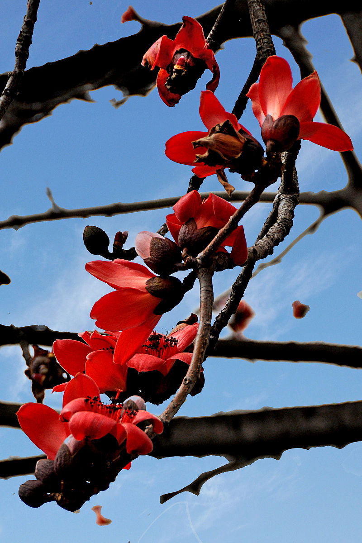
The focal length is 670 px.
> How far is the red flower bunch near (85, 420) from me, looking through this camera in centimeters? Digits only.
58.0
> Determine whether the curled petal near (274, 85) is positioned at a distance of less than 140 centimeters from the camera. Return a boolean.
true
> What distance separates the dark shadowed petal near (326, 135) from the camera in centimeters? Digits only.
75.0
> Compared with the flower bud near (157, 252), is pixel (101, 425) closer to the camera? Return a boolean.
true
> How far does the curled petal near (274, 85) sit from the flower bud near (157, 252) in centimeters? Digits only.
23.3
